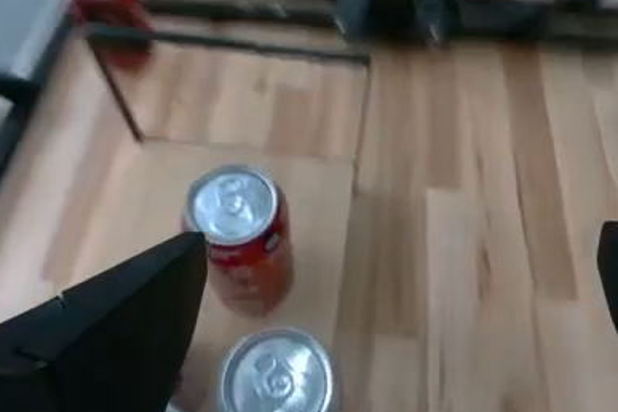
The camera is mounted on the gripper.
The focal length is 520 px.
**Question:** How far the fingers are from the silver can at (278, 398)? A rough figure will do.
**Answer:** 16 cm

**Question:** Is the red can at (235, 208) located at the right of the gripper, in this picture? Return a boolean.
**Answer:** false

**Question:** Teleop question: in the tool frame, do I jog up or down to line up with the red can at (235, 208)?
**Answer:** down

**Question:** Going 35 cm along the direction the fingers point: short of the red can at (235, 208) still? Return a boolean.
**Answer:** false

